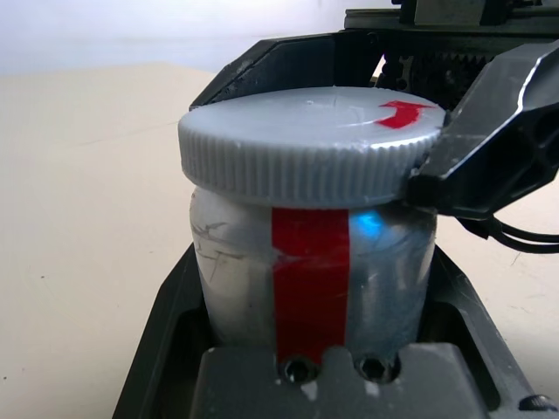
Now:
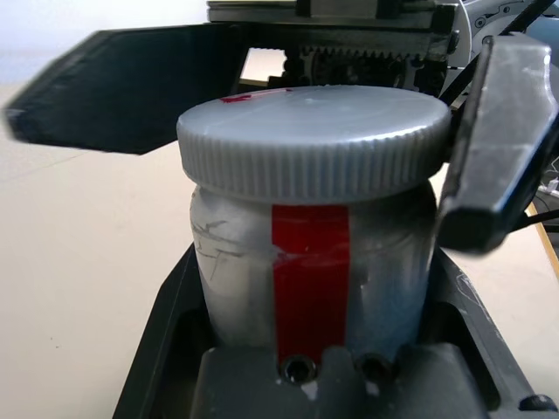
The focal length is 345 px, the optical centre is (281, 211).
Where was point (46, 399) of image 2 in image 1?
hidden
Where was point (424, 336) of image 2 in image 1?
on the gripper
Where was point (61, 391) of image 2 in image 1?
hidden
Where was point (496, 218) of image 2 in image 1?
on the gripper
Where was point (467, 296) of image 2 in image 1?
on the gripper
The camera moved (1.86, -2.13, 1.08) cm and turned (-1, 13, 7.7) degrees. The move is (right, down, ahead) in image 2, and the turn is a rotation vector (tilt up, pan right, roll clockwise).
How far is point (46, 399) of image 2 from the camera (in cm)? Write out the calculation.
In image 1: hidden, so can't triangulate
Estimated depth ≈ 18.7 cm
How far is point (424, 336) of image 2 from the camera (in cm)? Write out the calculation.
In image 1: it moves with the camera, so can't triangulate
Estimated depth ≈ 8.3 cm
